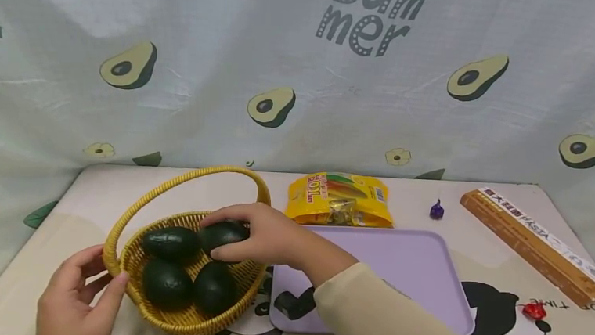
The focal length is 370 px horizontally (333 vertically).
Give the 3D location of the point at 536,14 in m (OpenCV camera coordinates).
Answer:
(0.370, -0.263, 0.593)

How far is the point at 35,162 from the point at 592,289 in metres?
0.907

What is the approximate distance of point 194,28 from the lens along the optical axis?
0.598 metres

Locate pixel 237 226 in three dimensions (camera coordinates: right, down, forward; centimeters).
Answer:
(-7.8, 8.7, 48.9)

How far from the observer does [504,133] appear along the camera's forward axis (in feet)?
2.405

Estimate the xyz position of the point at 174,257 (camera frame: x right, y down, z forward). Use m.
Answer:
(-0.186, 0.151, 0.561)

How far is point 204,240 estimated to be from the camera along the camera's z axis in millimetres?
482

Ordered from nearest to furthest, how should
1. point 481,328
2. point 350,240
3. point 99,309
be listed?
point 99,309, point 481,328, point 350,240

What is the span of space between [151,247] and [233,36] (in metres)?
0.390

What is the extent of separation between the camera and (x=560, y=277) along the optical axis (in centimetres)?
60.3

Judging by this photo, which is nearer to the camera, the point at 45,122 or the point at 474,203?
the point at 45,122

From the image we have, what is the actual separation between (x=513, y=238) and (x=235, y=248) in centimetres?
51.2

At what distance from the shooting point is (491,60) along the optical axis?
2.129ft

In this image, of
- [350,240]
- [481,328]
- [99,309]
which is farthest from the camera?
[350,240]

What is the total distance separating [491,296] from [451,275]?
69mm

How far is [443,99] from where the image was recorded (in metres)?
0.702

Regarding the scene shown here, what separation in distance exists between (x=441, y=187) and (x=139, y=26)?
0.658 meters

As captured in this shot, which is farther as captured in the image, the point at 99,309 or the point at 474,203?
the point at 474,203

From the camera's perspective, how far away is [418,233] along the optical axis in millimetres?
680

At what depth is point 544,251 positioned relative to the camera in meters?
0.630

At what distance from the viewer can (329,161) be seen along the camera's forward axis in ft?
2.639

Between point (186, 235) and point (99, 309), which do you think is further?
point (186, 235)

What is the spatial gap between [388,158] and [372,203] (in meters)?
0.174
